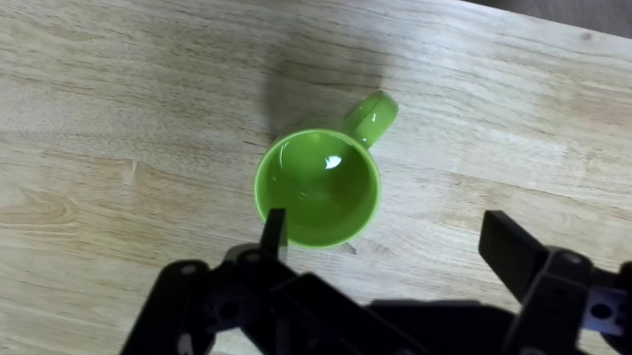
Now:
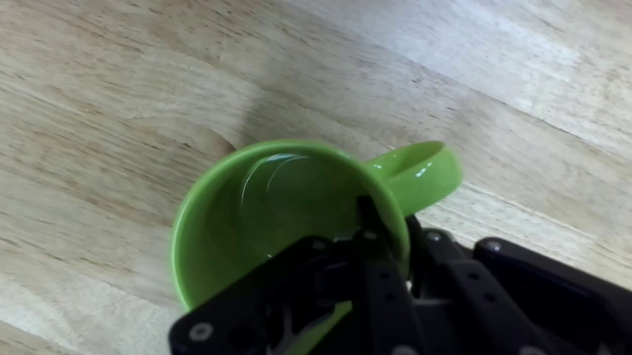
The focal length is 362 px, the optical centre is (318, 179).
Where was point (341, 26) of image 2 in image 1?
[404, 161]
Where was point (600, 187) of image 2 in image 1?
[587, 224]
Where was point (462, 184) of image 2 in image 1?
hidden
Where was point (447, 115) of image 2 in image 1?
[480, 200]
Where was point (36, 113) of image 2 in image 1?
[225, 245]
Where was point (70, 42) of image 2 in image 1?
[236, 202]
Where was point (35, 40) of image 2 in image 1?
[215, 205]
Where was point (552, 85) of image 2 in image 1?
[549, 169]
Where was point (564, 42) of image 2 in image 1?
[555, 142]
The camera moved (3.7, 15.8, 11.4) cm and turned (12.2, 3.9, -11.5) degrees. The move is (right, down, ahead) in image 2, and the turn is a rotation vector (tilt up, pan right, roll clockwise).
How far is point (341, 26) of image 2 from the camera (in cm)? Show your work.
In image 1: (404, 161)
Lens distortion: small
With the camera's turn undone = (404, 161) rotated by (-12.2, -3.9, 11.5) degrees = (374, 253)
Disparity in y = 253 - 26 = 227 px
Pixels from centre = 253 - 179 = 74 px
Depth = (focal length × move down - pixels from centre × move ahead) / disparity = (362 × 15.8 - 74 × 11.4) / 227 = (5719.6 - 843.6) / 227 = 4876 / 227 = 21.5 cm
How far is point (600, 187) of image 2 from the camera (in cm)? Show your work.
In image 1: (587, 224)
Lens distortion: small
With the camera's turn undone = (587, 224) rotated by (-12.2, -3.9, 11.5) degrees = (544, 354)
Disparity in y = 354 - 187 = 167 px
Pixels from centre = 354 - 179 = 175 px
Depth = (focal length × move down - pixels from centre × move ahead) / disparity = (362 × 15.8 - 175 × 11.4) / 167 = (5719.6 - 1995) / 167 = 3724.6 / 167 = 22.3 cm
